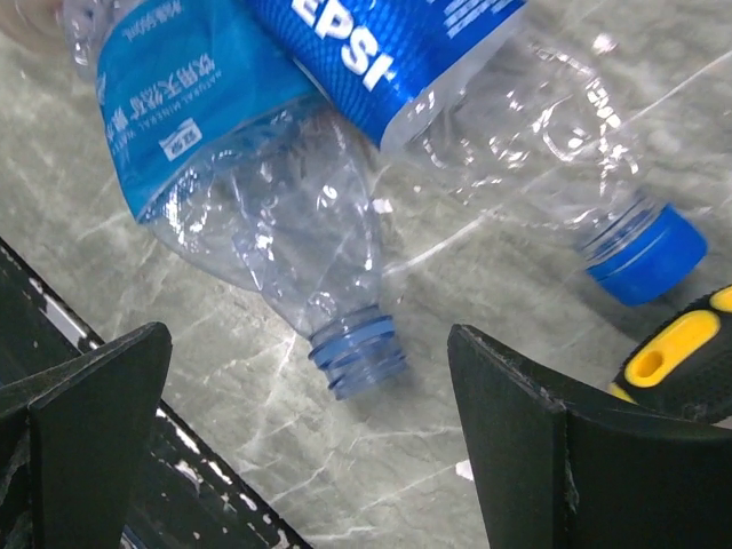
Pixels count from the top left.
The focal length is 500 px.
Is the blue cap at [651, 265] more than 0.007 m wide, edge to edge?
yes

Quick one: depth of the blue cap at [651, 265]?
0.141 m

